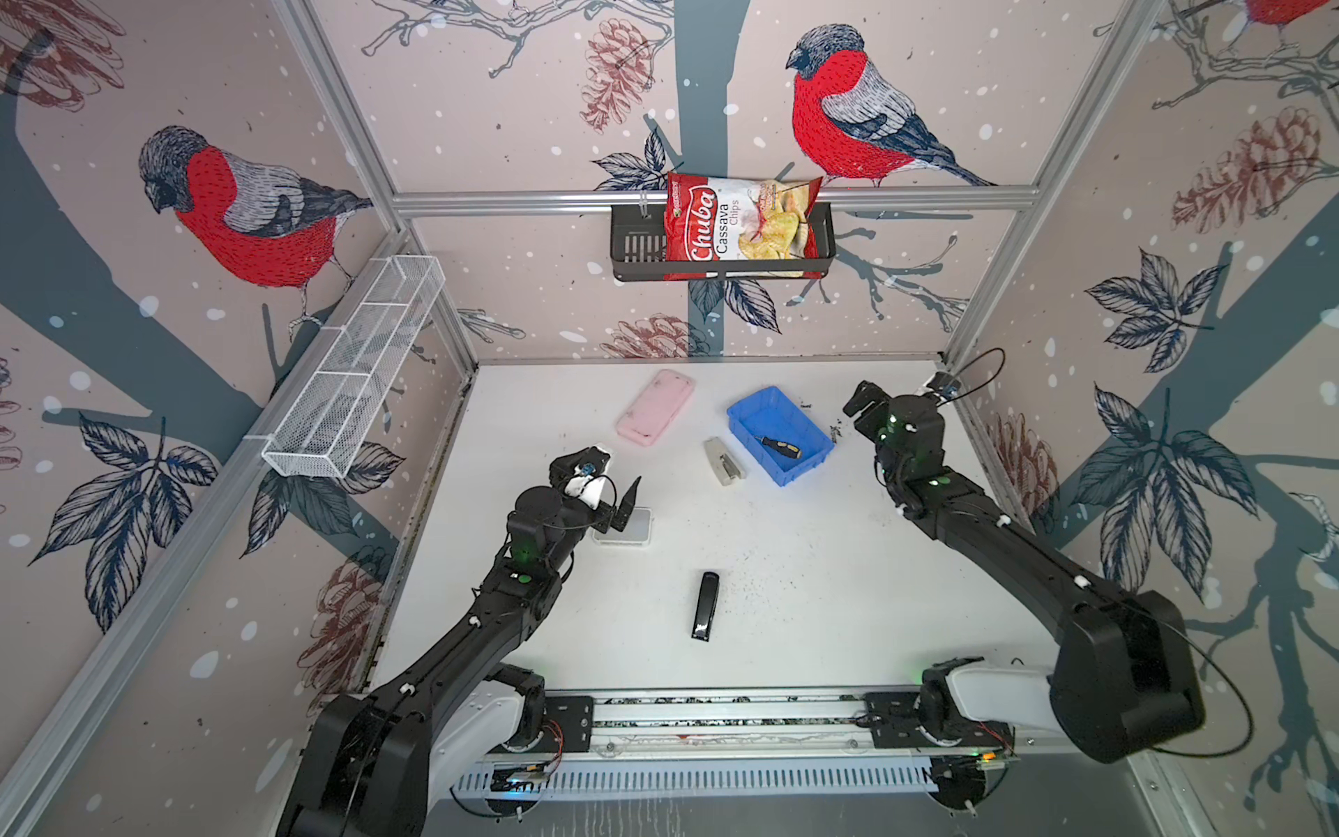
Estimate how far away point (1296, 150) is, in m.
0.55
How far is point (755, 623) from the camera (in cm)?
84.4
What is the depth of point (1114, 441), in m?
0.80
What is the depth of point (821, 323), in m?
1.21
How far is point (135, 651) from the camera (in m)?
0.49
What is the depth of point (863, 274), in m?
1.11
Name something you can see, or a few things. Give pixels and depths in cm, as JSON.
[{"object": "black yellow handled screwdriver", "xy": [790, 450], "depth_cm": 103.6}, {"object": "grey small stapler", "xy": [726, 469], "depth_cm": 100.2}, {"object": "white wire mesh shelf", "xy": [329, 420], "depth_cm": 72.5}, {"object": "pink phone case", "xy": [644, 420], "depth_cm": 109.9}, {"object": "aluminium base rail", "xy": [831, 723], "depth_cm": 75.7}, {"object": "red cassava chips bag", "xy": [710, 217], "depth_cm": 89.1}]
